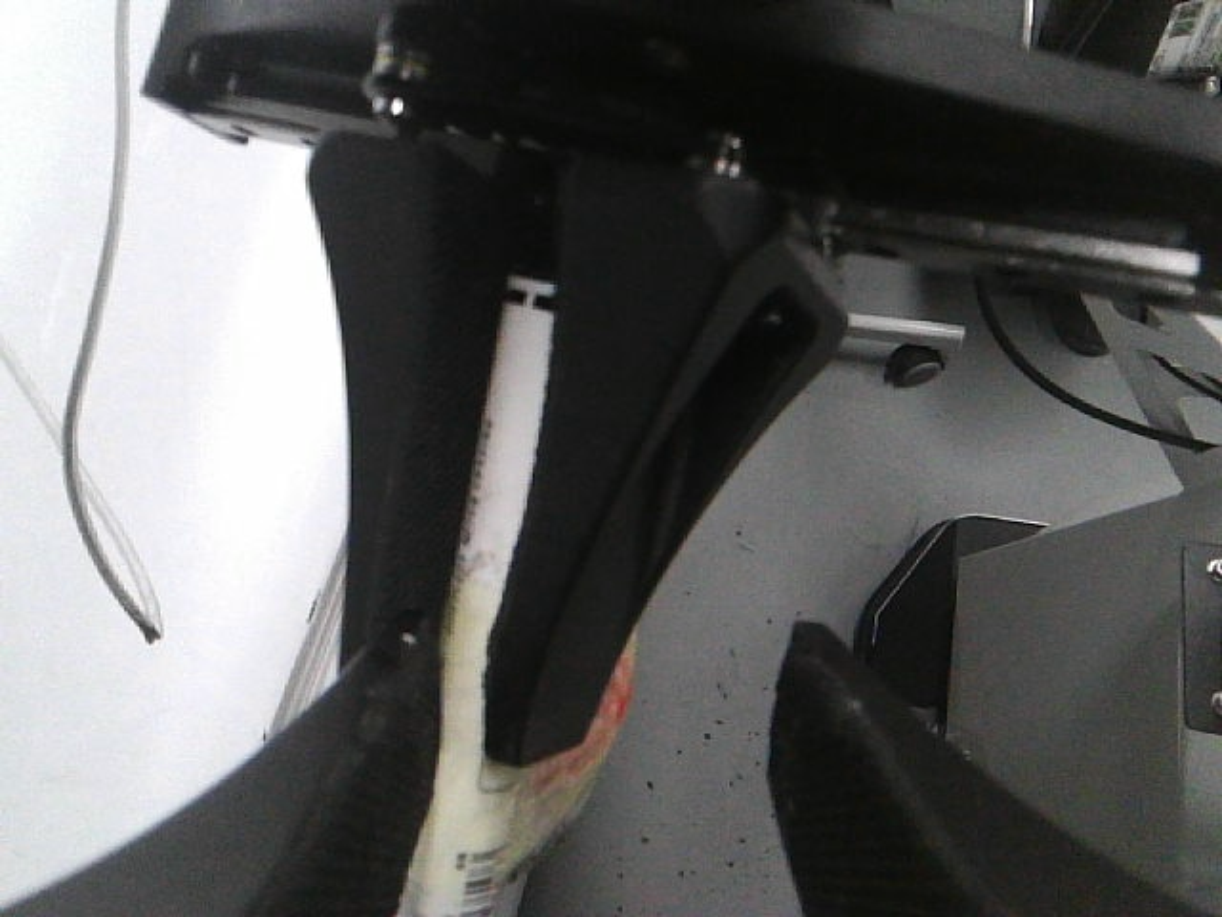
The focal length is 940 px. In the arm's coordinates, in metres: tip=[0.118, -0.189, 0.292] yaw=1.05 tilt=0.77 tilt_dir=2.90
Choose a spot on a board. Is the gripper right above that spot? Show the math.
Board: at (182, 287)
Going straight down, the gripper lands at: (608, 688)
Gap right in the picture ≈ -0.170 m
Gap up in the picture ≈ 0.137 m
Picture right, in the arm's axes = (cos(yaw), sin(yaw)) = (cos(1.05), sin(1.05)) = (0.498, 0.867)
Picture up, in the arm's axes = (-sin(yaw), cos(yaw)) = (-0.867, 0.498)
Move = gap right × picture right + gap up × picture up = -0.170 × (0.498, 0.867) + 0.137 × (-0.867, 0.498) = (-0.203, -0.079) m
Goal = tip + move = (0.118, -0.189) + (-0.203, -0.079) = (-0.085, -0.268) m
Distance to move = √((-0.203)² + (-0.079)²) = 0.218 m
Lined up (within 0.02 m)? 0.218 ≥ 0.02, so no
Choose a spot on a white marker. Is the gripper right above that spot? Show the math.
White marker: at (480, 841)
Going straight down, the gripper lands at: (608, 688)
Gap right in the picture ≈ -0.016 m
Gap up in the picture ≈ -0.017 m
Picture right, in the arm's axes = (cos(yaw), sin(yaw)) = (cos(1.05), sin(1.05)) = (0.498, 0.867)
Picture up, in the arm's axes = (-sin(yaw), cos(yaw)) = (-0.867, 0.498)
Move = gap right × picture right + gap up × picture up = -0.016 × (0.498, 0.867) + (-0.017) × (-0.867, 0.498) = (0.007, -0.022) m
Goal = tip + move = (0.118, -0.189) + (0.007, -0.022) = (0.125, -0.211) m
Distance to move = √(0.007² + (-0.022)²) = 0.023 m
Lined up (within 0.02 m)? 0.023 ≥ 0.02, so no
